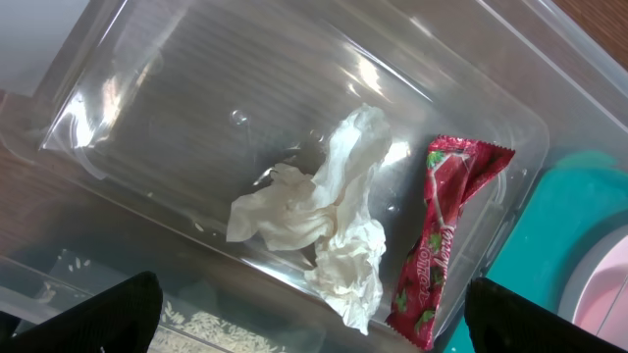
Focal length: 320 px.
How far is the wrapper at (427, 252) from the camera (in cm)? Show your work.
Physical size: about 13.2 cm
Edge pixels: (395, 329), (475, 141)
Size in pixels = sqrt((475 - 395)^2 + (329 - 141)^2) = 204 px
Depth = focal length * physical size / size in pixels = 320 * 13.2 / 204 = 20.7 cm
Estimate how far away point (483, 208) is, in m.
0.246
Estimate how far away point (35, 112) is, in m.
0.180
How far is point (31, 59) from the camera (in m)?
0.176
